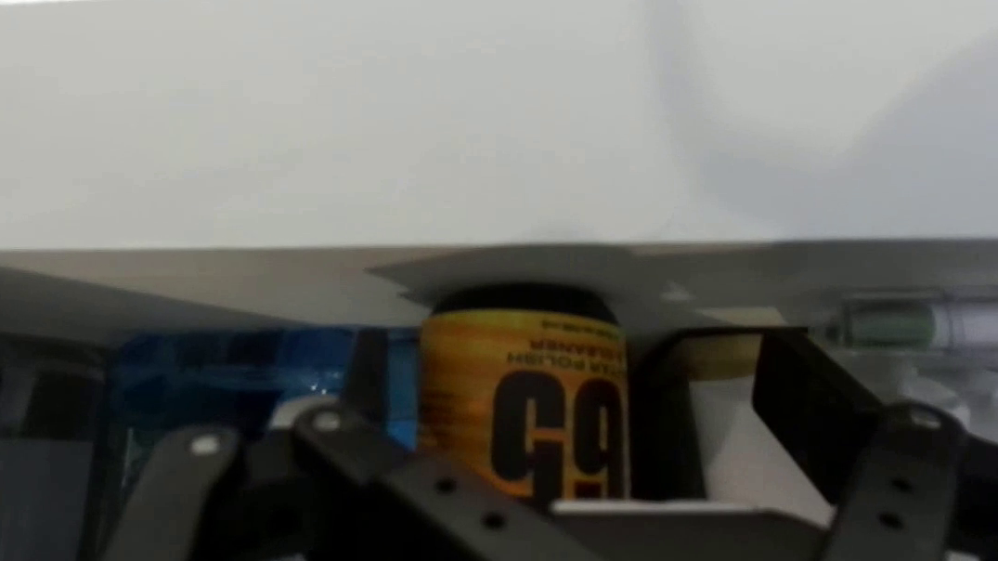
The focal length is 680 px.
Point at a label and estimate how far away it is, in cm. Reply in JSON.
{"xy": [521, 366], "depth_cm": 13.6}
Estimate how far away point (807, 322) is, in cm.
17.3
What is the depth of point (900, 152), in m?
0.115
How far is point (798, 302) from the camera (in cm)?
15.2
